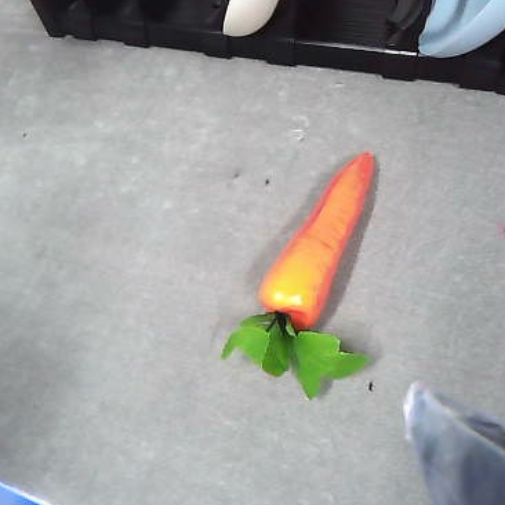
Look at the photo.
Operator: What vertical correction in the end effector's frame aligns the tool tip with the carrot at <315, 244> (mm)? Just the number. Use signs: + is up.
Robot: -44
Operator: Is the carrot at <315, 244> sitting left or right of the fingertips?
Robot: right
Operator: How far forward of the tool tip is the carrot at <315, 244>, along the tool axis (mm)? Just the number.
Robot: 247
